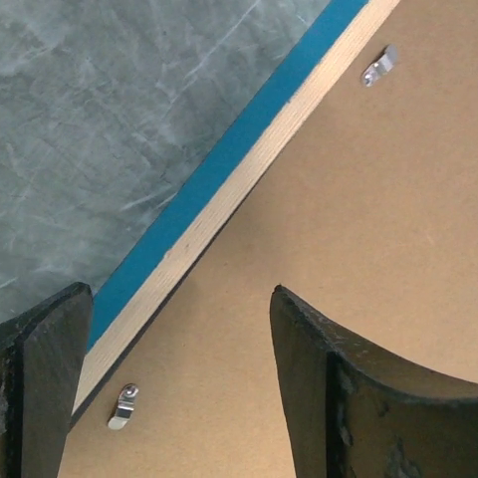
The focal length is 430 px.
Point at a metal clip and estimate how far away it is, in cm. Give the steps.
Location: (128, 392)
Edges: (115, 430), (133, 384)
Apparent size = √((133 − 115)² + (430 − 384)²) = 49 px
Physical size ≈ 2.3 cm
Depth = focal length × physical size / apparent size = 430 × 2.3 / 49 = 20.2 cm
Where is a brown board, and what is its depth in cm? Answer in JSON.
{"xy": [428, 214], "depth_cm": 23.3}
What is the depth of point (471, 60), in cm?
21.5
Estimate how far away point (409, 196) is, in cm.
22.5
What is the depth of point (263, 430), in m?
0.229
